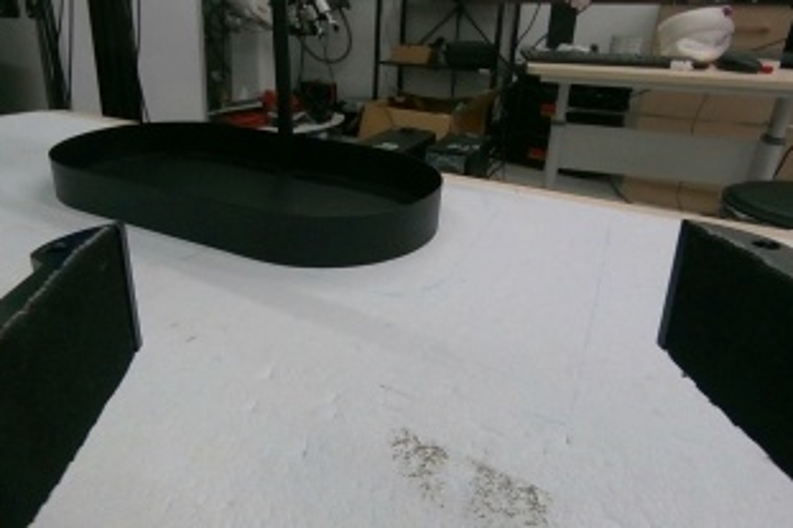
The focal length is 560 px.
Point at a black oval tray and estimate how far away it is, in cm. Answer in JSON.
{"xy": [348, 192], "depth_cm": 41.7}
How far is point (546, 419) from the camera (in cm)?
19.4
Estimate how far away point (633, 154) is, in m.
1.703
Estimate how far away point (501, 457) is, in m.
0.178
